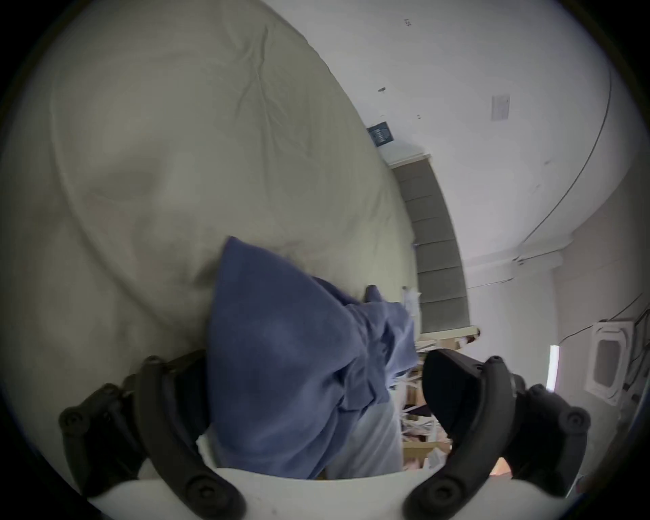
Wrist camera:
Along the camera's viewing axis, pixel <451, 254> is nine hundred three millimetres out.
Along the camera's viewing axis, pixel <390, 254> is five hundred thirty-two millimetres out.
Along the camera's viewing axis, pixel <472, 301> is two thousand seven hundred ninety-four millimetres out.
Along the camera's viewing axis, pixel <449, 315> is eight hundred twenty-nine millimetres out.
